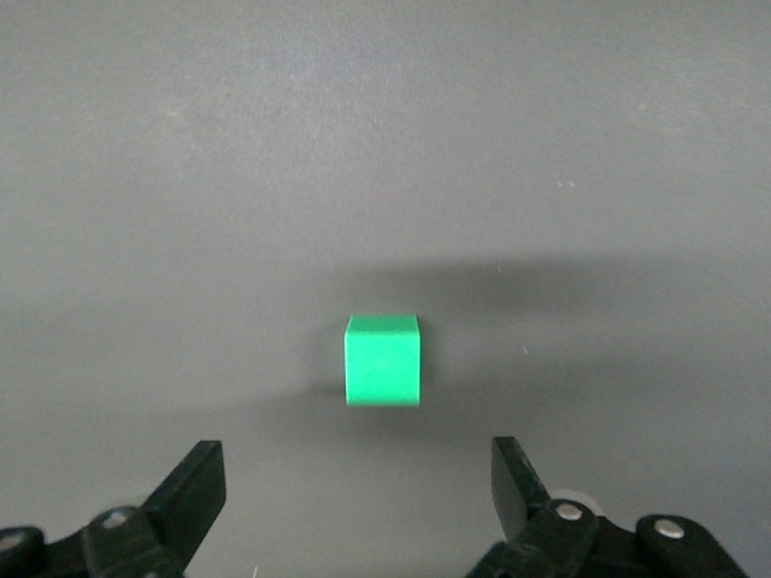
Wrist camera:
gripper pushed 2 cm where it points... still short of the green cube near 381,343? Yes.
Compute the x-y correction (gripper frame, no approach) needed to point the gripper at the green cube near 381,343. Right 0.7 cm, up 3.6 cm.
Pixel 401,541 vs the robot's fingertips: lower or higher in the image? Lower.
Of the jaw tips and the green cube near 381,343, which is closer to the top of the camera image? The green cube near 381,343.
